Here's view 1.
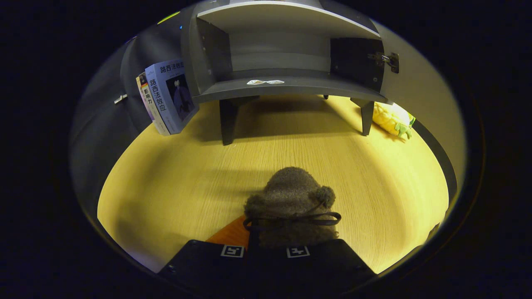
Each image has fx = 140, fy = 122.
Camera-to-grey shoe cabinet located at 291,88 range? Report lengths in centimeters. 16.3cm
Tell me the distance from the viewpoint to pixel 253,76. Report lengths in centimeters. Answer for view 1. 24.5cm
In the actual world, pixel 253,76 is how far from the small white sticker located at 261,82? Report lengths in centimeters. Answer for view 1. 8.9cm
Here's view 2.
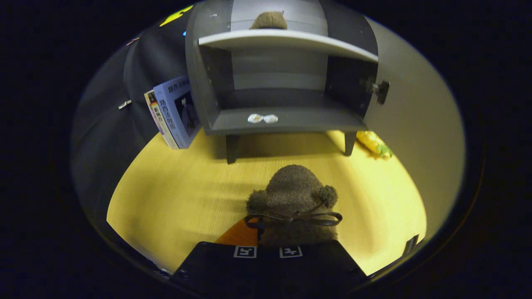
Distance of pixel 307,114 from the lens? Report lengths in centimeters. 27.1cm
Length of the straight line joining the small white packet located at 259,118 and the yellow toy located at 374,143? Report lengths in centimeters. 33.4cm
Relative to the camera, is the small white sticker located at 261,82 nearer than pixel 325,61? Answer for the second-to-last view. yep
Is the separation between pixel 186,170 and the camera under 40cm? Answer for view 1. yep
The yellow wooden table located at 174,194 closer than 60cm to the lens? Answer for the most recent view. yep
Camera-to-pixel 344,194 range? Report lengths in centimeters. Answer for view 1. 17.2cm
